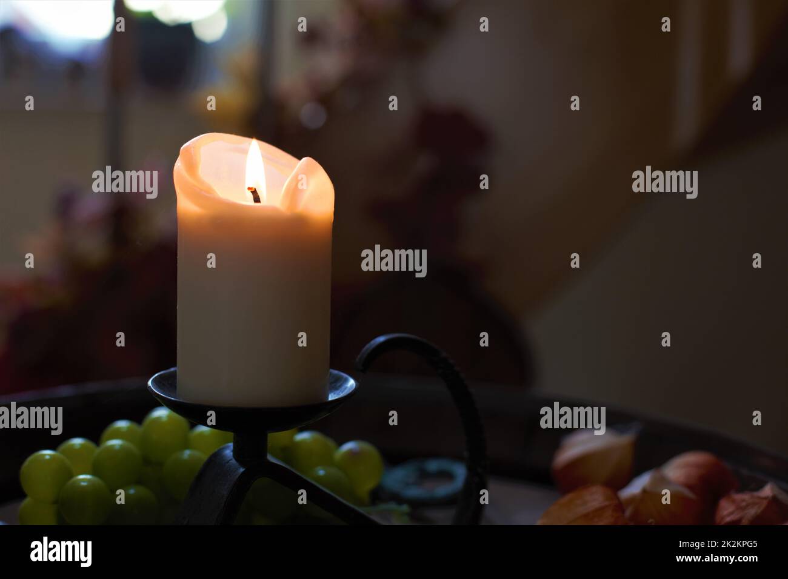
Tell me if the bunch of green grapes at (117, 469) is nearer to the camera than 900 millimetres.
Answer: yes
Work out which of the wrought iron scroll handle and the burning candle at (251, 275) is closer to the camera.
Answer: The closer one is the burning candle.
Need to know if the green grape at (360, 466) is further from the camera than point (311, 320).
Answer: yes
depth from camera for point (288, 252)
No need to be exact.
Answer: Maybe 438 millimetres.
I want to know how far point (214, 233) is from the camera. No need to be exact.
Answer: About 437 millimetres from the camera.
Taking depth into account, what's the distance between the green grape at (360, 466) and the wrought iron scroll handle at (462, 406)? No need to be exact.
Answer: About 72 millimetres, straight-line.
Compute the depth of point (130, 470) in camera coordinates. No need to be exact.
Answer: It's 527 millimetres away.
